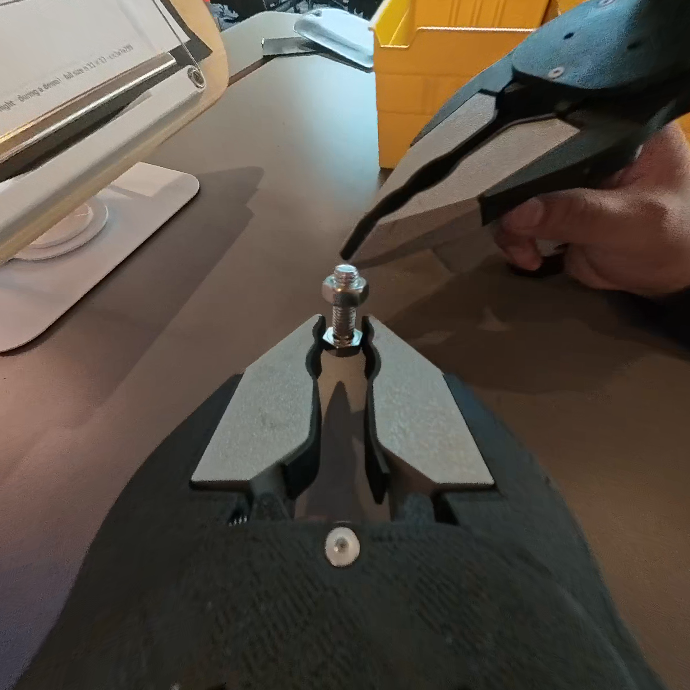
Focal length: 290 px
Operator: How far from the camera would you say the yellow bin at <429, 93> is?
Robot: approx. 22.6 centimetres
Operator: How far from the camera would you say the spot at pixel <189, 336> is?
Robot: approx. 20.7 centimetres
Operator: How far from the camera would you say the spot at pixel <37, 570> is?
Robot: approx. 14.2 centimetres
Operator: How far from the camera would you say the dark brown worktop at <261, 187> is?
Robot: approx. 29.2 centimetres
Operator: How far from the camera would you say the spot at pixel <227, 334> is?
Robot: approx. 20.6 centimetres
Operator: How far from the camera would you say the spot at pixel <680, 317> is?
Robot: approx. 17.8 centimetres
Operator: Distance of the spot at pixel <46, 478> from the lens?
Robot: approx. 16.3 centimetres
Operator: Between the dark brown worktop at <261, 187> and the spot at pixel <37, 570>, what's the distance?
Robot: approx. 31.5 centimetres
